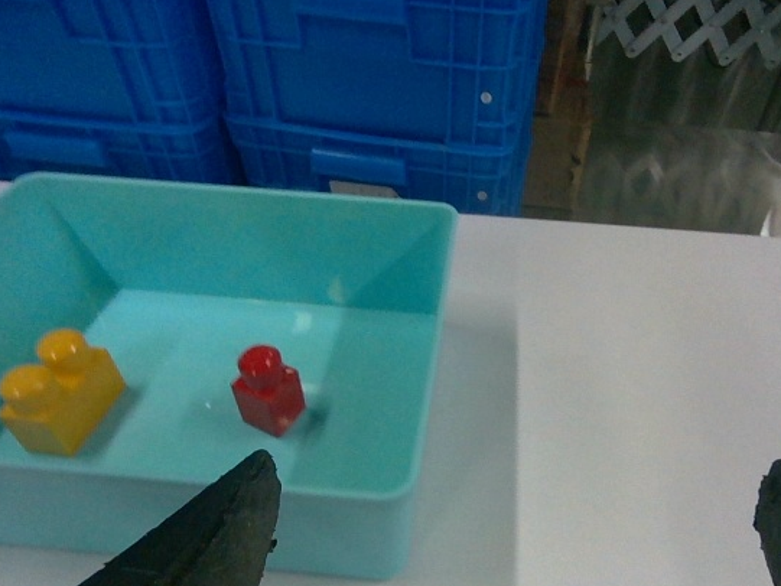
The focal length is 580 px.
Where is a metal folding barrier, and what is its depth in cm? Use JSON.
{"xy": [742, 29], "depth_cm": 131.2}
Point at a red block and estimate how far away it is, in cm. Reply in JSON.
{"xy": [269, 388], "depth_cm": 35.6}
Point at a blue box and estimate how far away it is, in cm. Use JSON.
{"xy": [426, 286], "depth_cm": 45.1}
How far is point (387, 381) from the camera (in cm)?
41.6
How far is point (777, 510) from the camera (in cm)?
9.5
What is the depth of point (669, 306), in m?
0.506
